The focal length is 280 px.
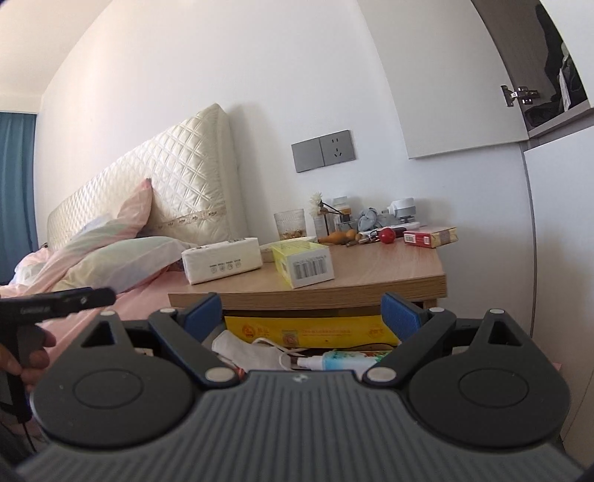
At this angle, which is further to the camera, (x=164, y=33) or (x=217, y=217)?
(x=164, y=33)

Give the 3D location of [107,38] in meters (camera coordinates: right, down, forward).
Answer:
(-1.282, -1.264, 1.130)

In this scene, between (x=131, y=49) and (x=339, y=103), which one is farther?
(x=131, y=49)

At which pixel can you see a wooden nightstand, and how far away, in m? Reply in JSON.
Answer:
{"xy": [371, 282], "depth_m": 0.279}

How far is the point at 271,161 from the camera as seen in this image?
81.5cm

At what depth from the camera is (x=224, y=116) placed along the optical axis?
814mm

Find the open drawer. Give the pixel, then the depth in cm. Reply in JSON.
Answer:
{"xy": [308, 345], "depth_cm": 37.8}

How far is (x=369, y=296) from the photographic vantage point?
27.8 centimetres

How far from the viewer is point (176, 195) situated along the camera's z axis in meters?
0.789

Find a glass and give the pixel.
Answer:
(290, 224)

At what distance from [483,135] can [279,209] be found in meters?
0.616

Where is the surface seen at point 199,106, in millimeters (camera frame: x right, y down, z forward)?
(-376, -451, 892)

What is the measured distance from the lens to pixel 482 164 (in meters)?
0.593

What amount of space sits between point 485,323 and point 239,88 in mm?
947

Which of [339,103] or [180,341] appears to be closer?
[180,341]

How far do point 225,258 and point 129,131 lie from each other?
3.383 feet

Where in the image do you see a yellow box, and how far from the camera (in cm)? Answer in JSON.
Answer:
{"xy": [303, 265], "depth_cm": 31.4}

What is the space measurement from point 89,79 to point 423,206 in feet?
6.701

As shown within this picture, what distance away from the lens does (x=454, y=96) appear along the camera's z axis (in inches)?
22.60

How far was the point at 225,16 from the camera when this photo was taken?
0.811 meters

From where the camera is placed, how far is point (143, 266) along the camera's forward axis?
1.734ft

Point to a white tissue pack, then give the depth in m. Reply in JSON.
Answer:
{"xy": [221, 264], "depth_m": 0.459}

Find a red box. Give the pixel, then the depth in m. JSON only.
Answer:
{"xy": [431, 237], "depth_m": 0.365}
